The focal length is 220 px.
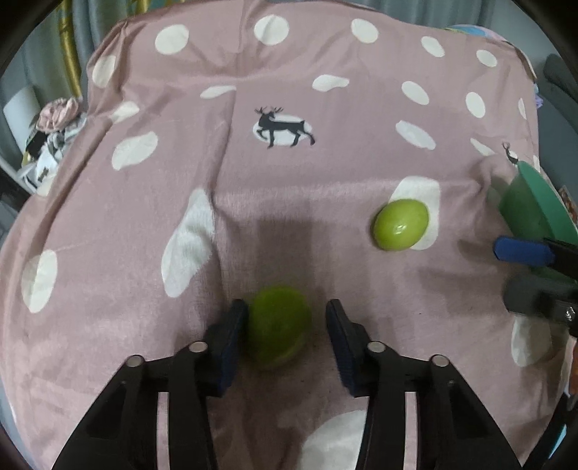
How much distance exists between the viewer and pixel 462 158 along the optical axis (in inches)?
9.84

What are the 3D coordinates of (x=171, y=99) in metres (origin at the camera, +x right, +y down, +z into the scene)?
(-0.199, -0.253, 0.281)

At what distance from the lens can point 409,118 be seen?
28.4 cm

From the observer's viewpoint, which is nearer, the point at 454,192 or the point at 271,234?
the point at 271,234

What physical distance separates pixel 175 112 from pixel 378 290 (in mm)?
343

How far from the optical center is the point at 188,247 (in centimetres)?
11.8

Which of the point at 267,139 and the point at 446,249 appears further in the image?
the point at 267,139

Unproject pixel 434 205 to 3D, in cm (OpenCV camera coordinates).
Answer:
(13.8, -3.8, 17.2)

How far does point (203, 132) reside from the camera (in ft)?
0.716

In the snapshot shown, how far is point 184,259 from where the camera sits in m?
0.116

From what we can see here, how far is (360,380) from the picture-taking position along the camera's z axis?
64 mm

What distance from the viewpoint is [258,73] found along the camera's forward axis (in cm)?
32.5

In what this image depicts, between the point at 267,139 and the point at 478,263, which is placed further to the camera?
the point at 267,139

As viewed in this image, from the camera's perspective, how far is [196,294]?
0.348 feet

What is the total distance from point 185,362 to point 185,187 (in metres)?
0.157

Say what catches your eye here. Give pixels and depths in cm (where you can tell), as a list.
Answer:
- blurred green fruit [277,325]: 10.1 cm
- pink dotted cloth [289,174]: 18.2 cm
- green bowl [535,206]

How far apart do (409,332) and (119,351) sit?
200mm

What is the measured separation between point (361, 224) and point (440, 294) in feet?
0.285
